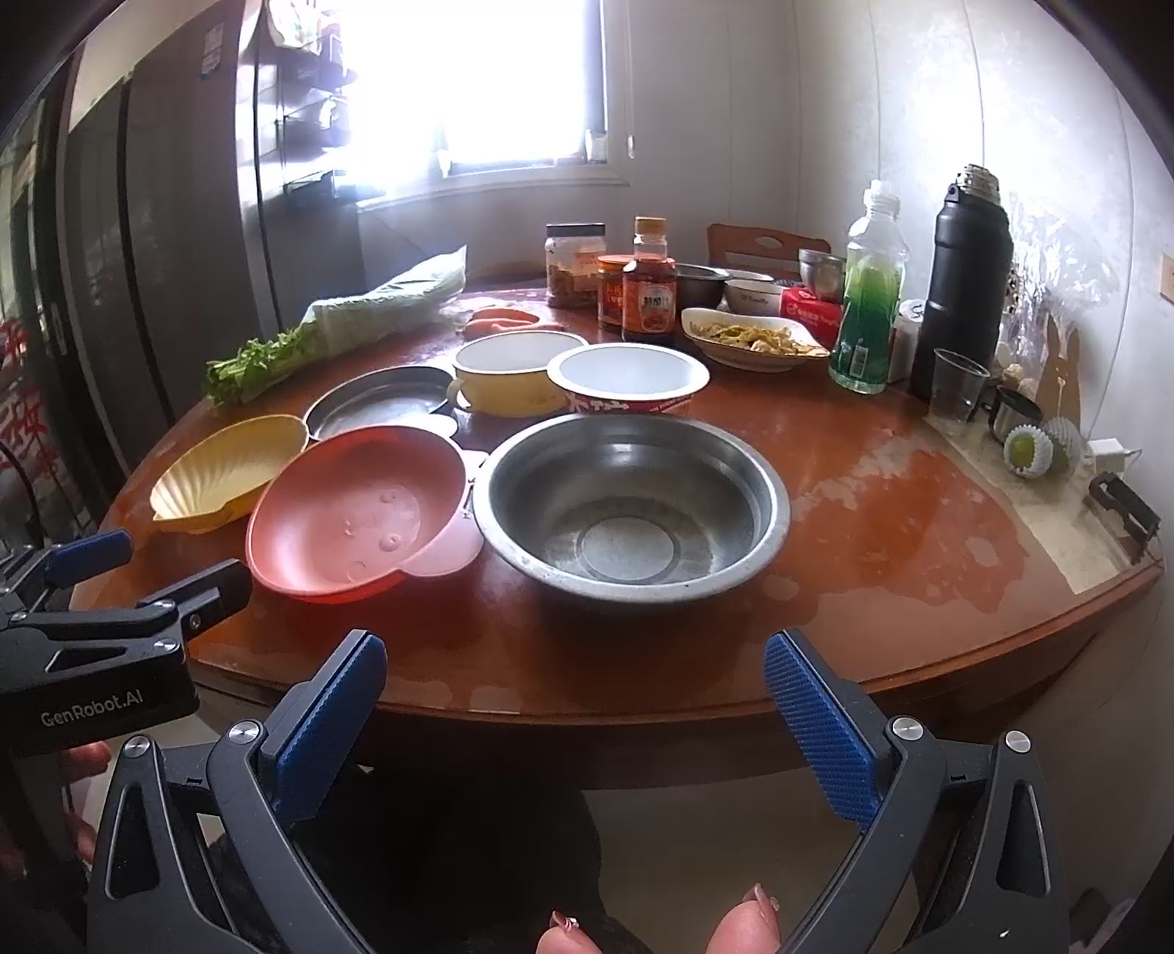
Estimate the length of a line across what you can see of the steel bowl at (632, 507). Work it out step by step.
Physical size ~ 14.1 cm
Edges: (474, 508), (789, 511)
Size in pixels = sqrt((789 - 474)**2 + (511 - 508)**2) = 315 px
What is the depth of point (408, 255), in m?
1.32
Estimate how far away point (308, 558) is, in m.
0.22
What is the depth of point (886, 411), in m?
0.38
